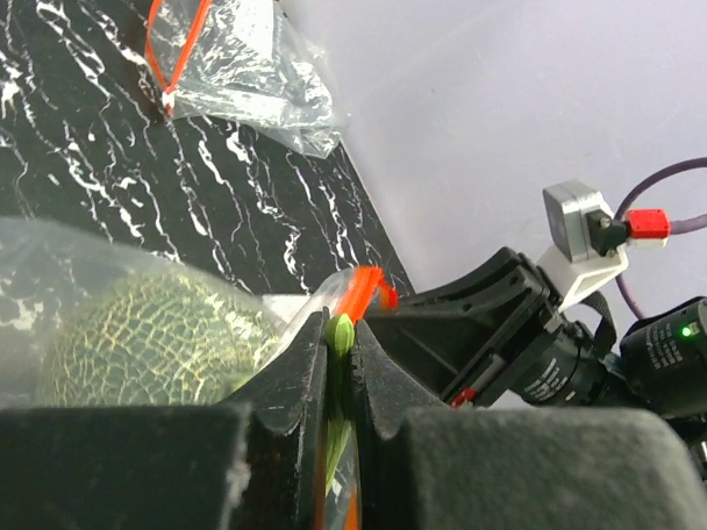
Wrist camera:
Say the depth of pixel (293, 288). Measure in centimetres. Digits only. 53.7
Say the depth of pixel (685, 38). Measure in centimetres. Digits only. 54.2
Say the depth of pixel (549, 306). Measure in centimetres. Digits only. 26.9
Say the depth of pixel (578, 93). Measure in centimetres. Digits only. 61.0
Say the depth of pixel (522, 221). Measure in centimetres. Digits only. 68.7
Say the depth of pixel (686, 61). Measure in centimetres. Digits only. 54.6
